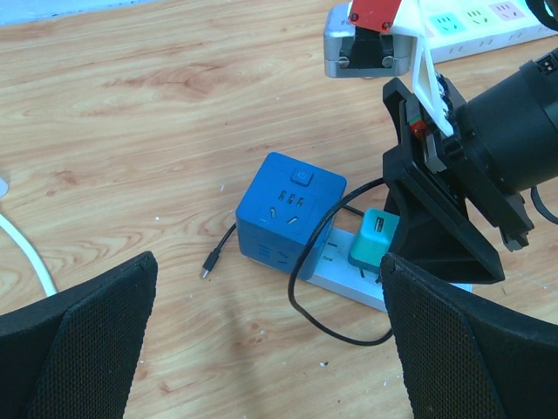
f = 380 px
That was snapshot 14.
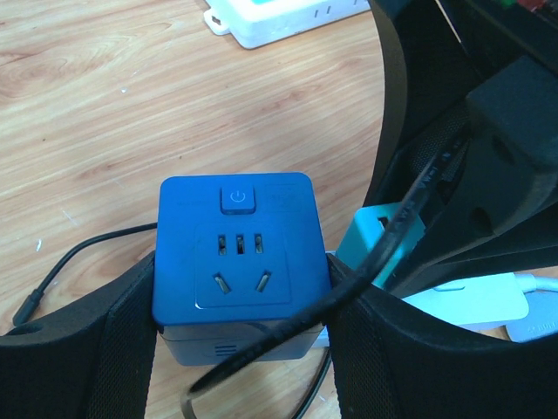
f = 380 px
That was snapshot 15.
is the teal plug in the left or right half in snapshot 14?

right

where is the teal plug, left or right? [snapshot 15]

right

